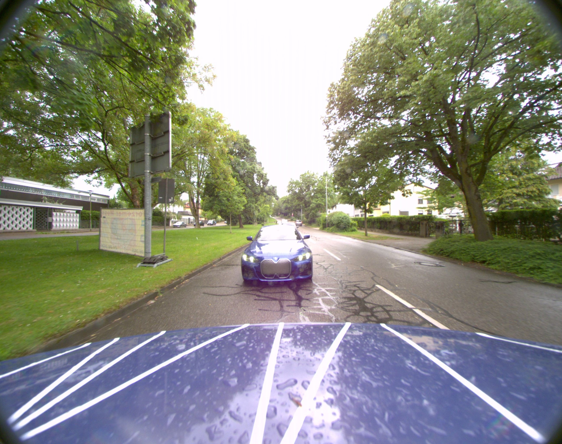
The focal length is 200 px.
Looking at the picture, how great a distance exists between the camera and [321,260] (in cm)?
833

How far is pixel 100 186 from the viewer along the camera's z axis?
64.5 ft

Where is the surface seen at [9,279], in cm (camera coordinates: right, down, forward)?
(-675, 136, 489)

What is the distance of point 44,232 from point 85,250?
58.2 feet

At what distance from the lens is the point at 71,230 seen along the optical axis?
81.8 ft

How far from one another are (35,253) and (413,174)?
19.9 metres

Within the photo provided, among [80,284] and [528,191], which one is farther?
[528,191]

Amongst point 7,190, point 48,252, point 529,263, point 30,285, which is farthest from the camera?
point 7,190

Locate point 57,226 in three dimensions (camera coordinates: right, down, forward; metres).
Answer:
(-26.78, 0.21, 23.55)

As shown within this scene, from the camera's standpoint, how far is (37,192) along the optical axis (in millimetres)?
26393

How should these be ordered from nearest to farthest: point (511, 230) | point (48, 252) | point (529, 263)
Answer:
1. point (529, 263)
2. point (48, 252)
3. point (511, 230)

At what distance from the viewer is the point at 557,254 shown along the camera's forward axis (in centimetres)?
568

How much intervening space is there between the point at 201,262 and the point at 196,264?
243mm

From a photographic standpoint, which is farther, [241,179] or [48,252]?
[241,179]

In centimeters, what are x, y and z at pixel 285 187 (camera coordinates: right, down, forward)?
(92, -957, 5203)

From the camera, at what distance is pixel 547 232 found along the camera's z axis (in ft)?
29.7

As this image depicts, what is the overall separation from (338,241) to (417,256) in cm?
659

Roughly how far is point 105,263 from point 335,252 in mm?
9497

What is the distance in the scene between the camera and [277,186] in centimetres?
3208

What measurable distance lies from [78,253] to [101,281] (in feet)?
15.5

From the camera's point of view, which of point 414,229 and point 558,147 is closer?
point 558,147

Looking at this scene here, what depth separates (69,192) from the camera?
30568 mm

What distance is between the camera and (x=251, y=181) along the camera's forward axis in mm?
29372
